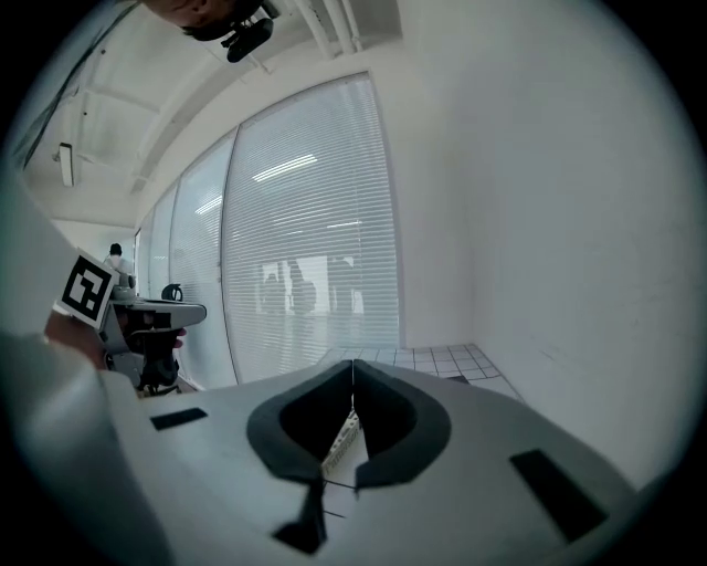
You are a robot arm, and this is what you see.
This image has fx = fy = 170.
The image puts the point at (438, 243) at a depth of 587 millimetres.
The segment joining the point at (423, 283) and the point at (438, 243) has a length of 162 millimetres.
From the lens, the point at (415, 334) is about 617 millimetres away.
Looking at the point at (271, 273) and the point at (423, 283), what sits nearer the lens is the point at (423, 283).
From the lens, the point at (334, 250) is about 717 millimetres away.
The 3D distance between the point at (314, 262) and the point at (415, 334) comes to 532 millimetres.
